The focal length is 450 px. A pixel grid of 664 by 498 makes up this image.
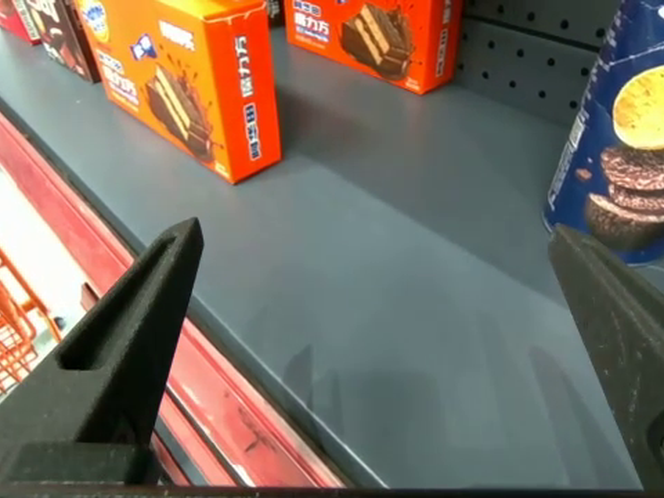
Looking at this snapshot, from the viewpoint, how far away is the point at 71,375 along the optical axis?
0.244 ft

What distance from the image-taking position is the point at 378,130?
0.33 m

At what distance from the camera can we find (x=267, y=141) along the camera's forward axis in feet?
0.97

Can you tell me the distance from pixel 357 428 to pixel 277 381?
4.1 cm

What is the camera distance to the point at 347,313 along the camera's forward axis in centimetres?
22.4

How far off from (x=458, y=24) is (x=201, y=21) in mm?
242

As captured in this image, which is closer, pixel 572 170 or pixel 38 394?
pixel 38 394

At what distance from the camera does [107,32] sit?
31.4 centimetres

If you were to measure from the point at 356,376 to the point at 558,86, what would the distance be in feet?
0.95

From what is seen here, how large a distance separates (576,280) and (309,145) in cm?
24.0

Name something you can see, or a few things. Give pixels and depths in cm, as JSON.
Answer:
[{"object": "blue chip can", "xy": [660, 125], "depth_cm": 19.8}]

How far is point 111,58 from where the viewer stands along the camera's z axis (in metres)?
0.33

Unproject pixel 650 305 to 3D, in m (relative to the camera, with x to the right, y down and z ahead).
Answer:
(0.063, 0.011, 0.088)

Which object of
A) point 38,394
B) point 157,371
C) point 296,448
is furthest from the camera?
point 296,448

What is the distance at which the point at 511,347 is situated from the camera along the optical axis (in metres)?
0.21

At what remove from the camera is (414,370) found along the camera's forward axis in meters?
0.20

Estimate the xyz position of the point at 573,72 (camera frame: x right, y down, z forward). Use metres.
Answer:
(0.184, -0.134, 0.338)

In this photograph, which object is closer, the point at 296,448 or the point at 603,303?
the point at 603,303
